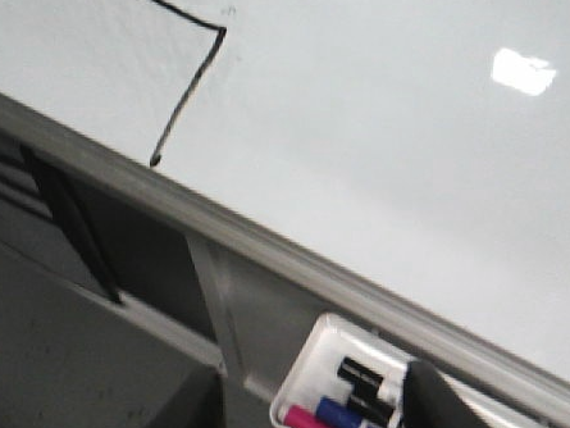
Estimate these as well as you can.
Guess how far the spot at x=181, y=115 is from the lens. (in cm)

I'd estimate 31.6 centimeters.

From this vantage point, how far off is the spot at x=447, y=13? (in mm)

Maybe 251 millimeters.

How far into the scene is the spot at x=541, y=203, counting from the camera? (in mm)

254 millimeters from the camera.

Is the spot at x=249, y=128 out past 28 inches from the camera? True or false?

False.

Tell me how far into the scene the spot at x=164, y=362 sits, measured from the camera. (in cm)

I'd estimate 118.1 centimeters.

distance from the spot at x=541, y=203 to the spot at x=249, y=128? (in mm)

Best guess: 136 millimeters.

